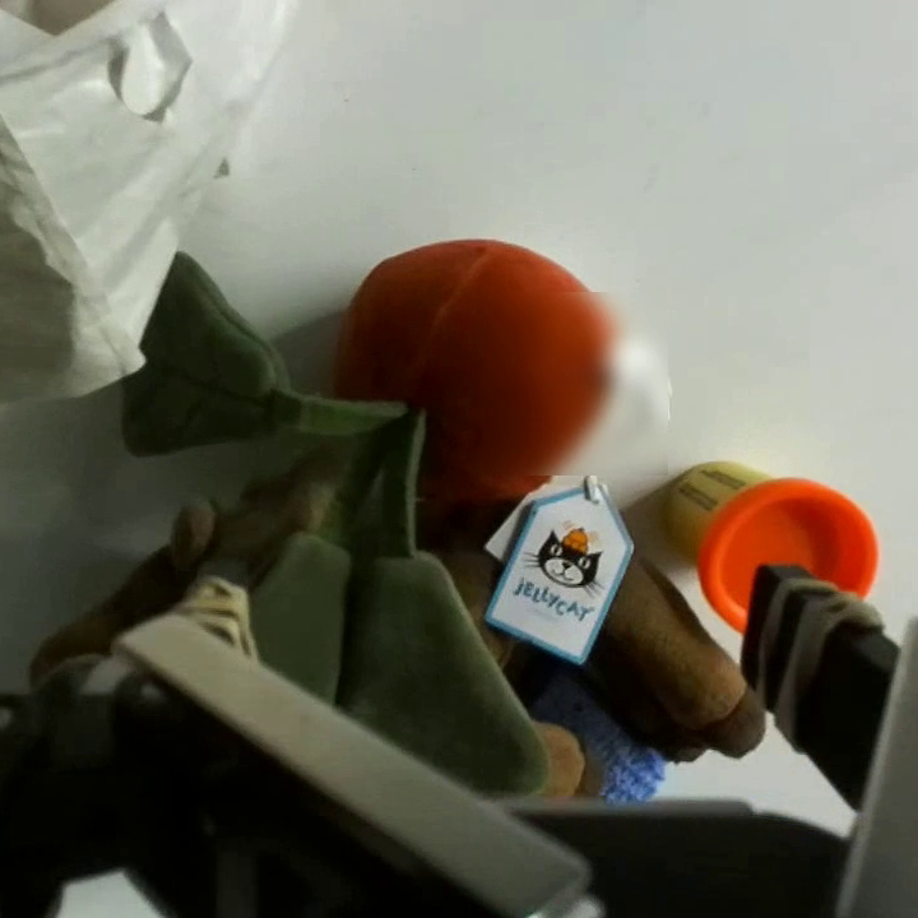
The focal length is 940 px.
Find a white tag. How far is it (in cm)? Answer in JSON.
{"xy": [561, 569], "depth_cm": 28.7}
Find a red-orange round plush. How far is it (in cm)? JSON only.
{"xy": [472, 343], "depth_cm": 25.4}
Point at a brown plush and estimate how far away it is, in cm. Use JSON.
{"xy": [671, 636], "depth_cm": 29.5}
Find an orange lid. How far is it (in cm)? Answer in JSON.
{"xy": [793, 542], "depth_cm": 28.6}
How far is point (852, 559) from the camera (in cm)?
28.3
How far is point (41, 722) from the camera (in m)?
0.10
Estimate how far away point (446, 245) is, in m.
0.28
